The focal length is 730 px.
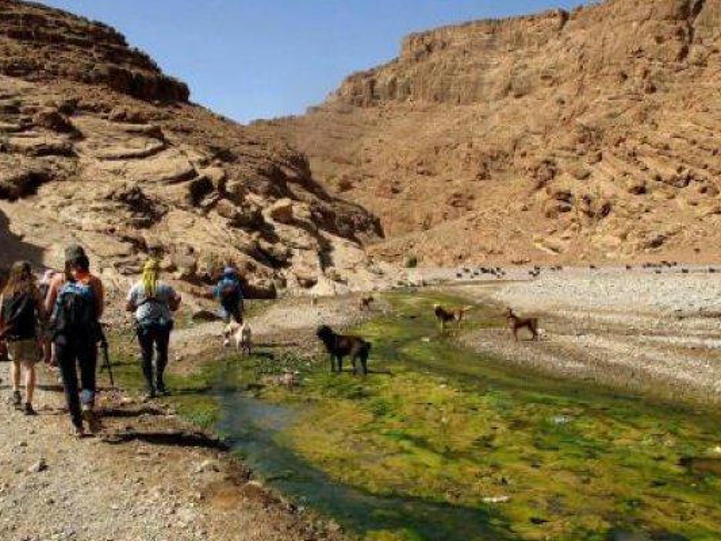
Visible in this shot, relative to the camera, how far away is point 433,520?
26.8 ft

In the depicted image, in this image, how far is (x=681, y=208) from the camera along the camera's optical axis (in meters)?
79.5

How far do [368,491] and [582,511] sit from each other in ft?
8.34

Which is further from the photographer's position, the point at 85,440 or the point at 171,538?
the point at 85,440

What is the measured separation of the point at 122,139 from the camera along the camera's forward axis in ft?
139

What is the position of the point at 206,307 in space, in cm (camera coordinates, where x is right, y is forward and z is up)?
(-594, 2793, -143)

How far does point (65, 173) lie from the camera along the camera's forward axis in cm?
3634

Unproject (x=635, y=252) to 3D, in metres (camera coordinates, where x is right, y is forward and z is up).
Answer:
(28.99, 77.00, 1.93)

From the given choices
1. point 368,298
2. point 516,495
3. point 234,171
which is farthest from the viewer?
point 234,171

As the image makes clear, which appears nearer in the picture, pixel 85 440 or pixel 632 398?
pixel 85 440

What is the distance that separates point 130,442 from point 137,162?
112 ft

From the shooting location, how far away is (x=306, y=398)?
45.4 feet

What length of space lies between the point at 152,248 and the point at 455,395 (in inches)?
872

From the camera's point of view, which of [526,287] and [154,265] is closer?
[154,265]

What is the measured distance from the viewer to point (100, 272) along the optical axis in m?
29.3

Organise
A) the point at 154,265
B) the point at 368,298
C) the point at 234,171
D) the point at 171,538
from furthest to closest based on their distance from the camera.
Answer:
the point at 234,171 > the point at 368,298 > the point at 154,265 > the point at 171,538

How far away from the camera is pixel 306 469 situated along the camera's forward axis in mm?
9799

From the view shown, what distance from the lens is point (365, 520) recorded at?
26.7 feet

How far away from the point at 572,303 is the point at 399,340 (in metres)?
13.0

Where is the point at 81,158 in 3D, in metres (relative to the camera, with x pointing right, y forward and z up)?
(-14.85, 38.59, 5.95)

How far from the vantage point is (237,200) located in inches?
1758

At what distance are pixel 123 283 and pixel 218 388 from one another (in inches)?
636

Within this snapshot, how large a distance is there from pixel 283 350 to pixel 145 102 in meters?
48.9
